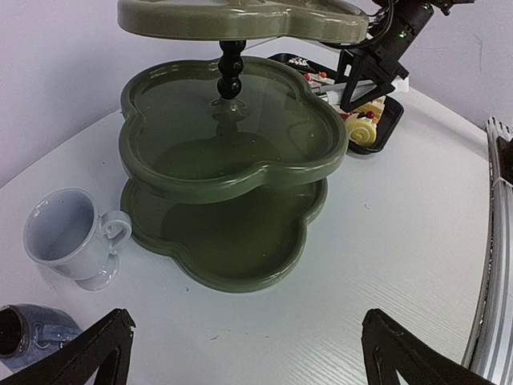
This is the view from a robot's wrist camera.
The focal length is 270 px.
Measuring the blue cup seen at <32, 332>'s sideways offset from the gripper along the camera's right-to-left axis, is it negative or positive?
positive
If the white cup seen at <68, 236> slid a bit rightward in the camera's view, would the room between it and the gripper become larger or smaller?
smaller
